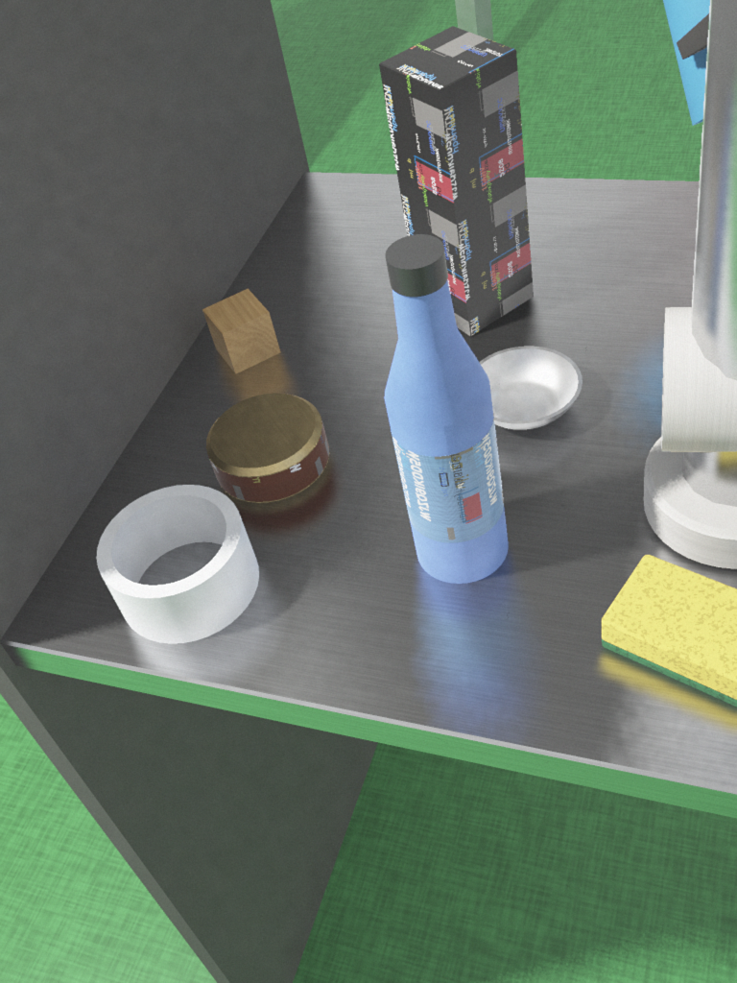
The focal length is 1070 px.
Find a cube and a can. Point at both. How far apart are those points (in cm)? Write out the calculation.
Cube: pixel (242, 330), depth ≈ 84.8 cm
Can: pixel (268, 447), depth ≈ 75.1 cm
Gap in the image plane ≈ 10.1 cm
Depth gap = 84.8 - 75.1 = 9.7 cm
Straight-line distance = √(gap in the image plane² + depth gap²) = √(10.1² + 9.7²) = 14.0 cm
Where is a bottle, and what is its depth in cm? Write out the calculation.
Position in the image: (442, 422)
Edge pixels: (387, 415), (491, 402)
Apparent size = √((491 - 387)² + (415 - 402)²) = 105 px
Physical size ≈ 5.8 cm
Distance = focal length × physical size / apparent size = 1070 × 5.8 / 105 = 59.1 cm
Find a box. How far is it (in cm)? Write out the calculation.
Position in the image: (463, 166)
Edge pixels: (443, 30), (491, 322)
Apparent size = √((491 - 443)² + (322 - 30)²) = 296 px
Physical size ≈ 21.8 cm
Distance = focal length × physical size / apparent size = 1070 × 21.8 / 296 = 78.8 cm
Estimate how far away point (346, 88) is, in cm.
295.7
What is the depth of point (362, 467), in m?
0.77
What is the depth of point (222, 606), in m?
0.68
